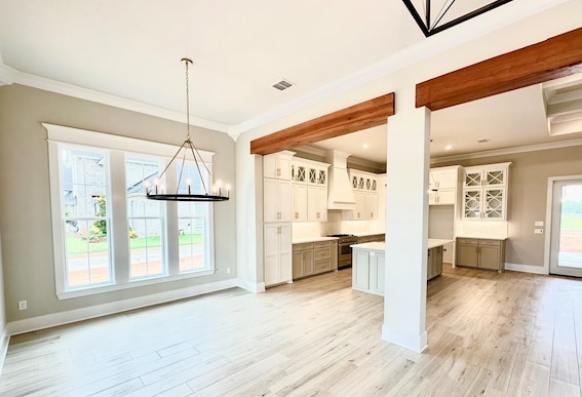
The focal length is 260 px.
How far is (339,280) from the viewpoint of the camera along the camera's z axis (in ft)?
18.6

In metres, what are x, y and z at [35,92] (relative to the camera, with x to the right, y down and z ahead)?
(-3.31, -1.37, 3.58)

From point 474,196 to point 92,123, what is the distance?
857 centimetres

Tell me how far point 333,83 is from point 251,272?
3.63m

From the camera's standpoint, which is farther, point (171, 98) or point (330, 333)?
point (171, 98)

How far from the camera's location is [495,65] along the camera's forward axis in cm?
217

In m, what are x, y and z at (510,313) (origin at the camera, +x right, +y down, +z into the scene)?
(3.33, 1.74, 3.66)

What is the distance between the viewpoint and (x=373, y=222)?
27.5 ft

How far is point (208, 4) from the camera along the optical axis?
7.29 ft

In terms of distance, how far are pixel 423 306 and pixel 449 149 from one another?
5.23 m

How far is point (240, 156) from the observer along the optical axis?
5.30 metres

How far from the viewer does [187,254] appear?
190 inches

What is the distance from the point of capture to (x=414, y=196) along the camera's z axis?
106 inches

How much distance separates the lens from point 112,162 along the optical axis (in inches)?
161

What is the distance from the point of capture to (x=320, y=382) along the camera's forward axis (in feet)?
7.57

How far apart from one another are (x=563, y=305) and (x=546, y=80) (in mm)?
3974

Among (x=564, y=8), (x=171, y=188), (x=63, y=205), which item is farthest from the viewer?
(x=171, y=188)

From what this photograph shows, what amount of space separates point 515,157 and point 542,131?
5.39 feet

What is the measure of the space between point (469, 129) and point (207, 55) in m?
4.88

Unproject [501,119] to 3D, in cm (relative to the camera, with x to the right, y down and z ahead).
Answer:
(370, -137, 435)

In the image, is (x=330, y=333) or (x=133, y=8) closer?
(x=133, y=8)

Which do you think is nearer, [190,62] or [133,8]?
[133,8]

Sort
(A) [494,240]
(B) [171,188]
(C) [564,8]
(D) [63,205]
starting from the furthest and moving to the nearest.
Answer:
(A) [494,240] > (B) [171,188] > (D) [63,205] > (C) [564,8]
